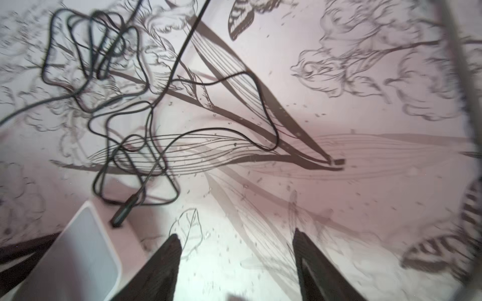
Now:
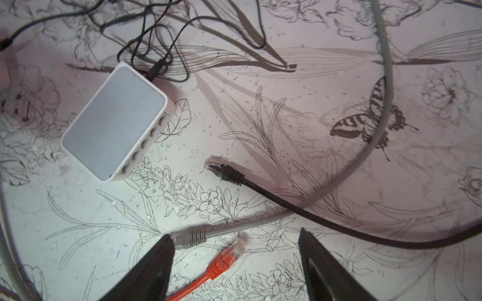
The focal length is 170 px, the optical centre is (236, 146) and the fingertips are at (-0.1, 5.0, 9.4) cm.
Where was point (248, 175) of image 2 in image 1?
out of view
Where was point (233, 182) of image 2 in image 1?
out of view
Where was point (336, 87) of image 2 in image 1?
[406, 194]
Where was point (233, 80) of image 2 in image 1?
[257, 182]
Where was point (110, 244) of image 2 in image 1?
out of view
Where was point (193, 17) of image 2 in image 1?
[201, 95]
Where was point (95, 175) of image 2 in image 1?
out of view
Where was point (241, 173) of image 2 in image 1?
out of view
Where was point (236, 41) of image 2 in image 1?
[258, 126]
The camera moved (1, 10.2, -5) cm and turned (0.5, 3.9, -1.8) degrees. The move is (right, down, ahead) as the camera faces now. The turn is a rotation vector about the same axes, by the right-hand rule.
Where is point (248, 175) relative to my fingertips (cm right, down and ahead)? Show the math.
Same point in image 1: out of view, so can't triangulate
Estimated depth ≈ 18.3 cm
Right of the camera ≈ 1.3 cm
Down from the camera ≈ 2.9 cm
Offset = (right, down, depth) - fingertips = (1.3, 2.9, 18.3) - (-0.1, 5.0, 9.4) = (1.4, -2.1, 8.9) cm
Would the fingertips close on that exact spot? no
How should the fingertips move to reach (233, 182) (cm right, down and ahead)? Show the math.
Same point in image 1: out of view, so can't triangulate
Estimated depth ≈ 17.4 cm
Right of the camera ≈ -0.3 cm
Down from the camera ≈ 3.5 cm
Offset = (right, down, depth) - fingertips = (-0.3, 3.5, 17.4) - (-0.1, 5.0, 9.4) = (-0.2, -1.5, 8.0) cm
Would the fingertips close on that exact spot? no
